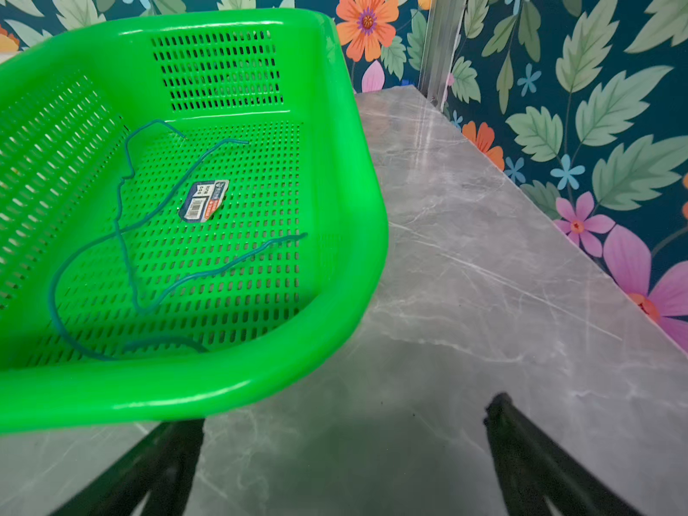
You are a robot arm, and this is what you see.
**Estimate the distance between the camera and pixel x=559, y=394. A rough figure will do.**
17 centimetres

**If you stretched a string from pixel x=105, y=69 straight to pixel x=659, y=369, how long would it be? A rough figure will do.**
49 centimetres

**Taking depth into account, what's the distance between pixel x=665, y=42 and pixel x=419, y=174? A rough figure will do.**
19 centimetres

